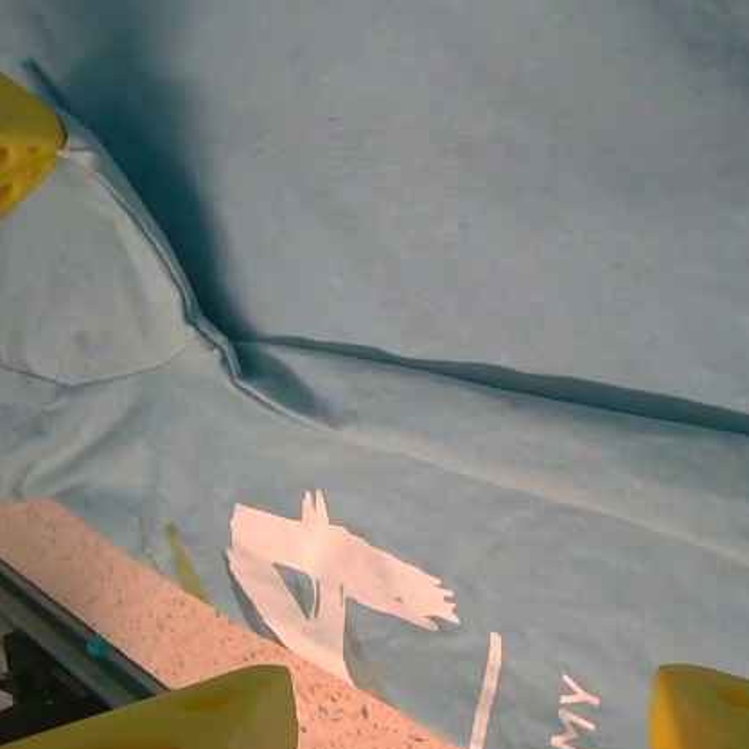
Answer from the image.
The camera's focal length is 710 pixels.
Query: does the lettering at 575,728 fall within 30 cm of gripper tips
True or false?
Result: True
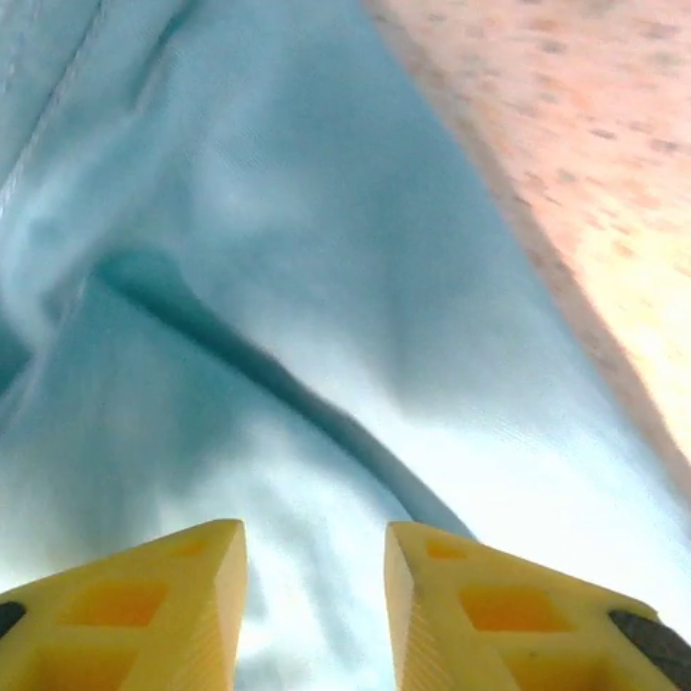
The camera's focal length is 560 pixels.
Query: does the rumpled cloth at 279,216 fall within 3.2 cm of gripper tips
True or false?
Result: False
